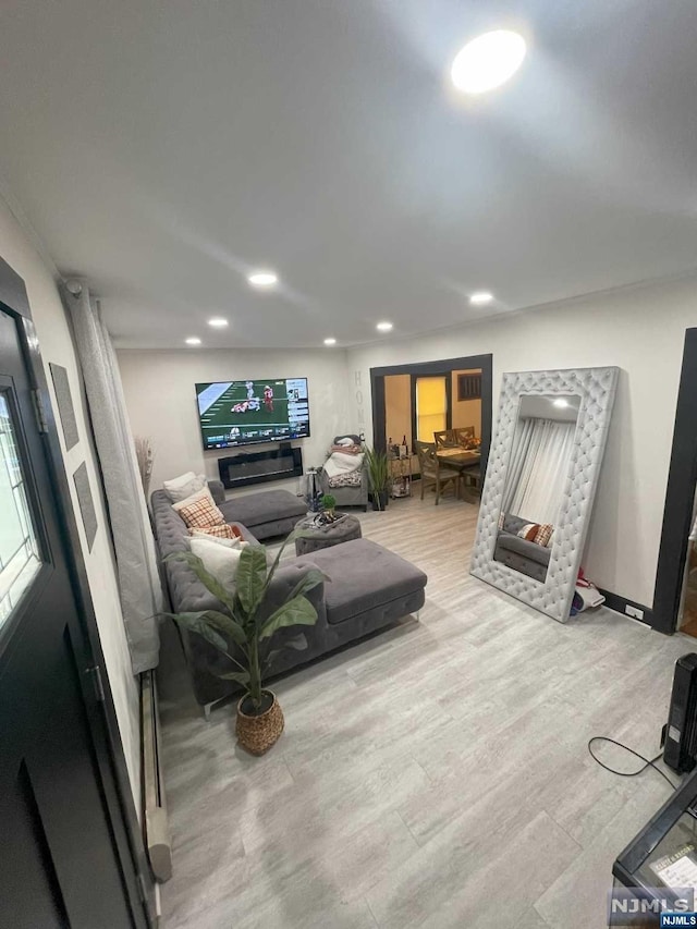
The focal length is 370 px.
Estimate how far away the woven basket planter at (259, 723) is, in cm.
187.6
